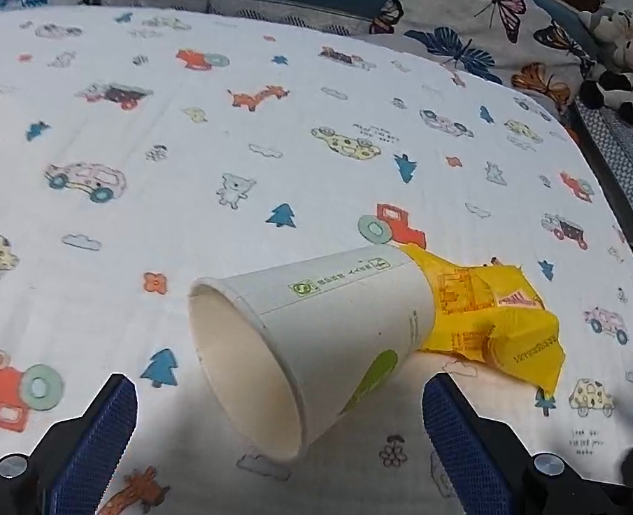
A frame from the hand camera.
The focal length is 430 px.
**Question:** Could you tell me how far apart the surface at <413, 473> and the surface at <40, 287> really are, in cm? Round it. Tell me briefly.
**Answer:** Straight line: 20 centimeters.

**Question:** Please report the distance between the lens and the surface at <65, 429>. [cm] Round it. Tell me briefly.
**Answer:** Close to 8 centimeters.

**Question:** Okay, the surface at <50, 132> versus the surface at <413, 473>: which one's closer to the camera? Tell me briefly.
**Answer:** The surface at <413, 473>.

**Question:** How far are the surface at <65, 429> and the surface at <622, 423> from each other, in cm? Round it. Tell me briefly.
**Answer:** Around 31 centimeters, point to point.

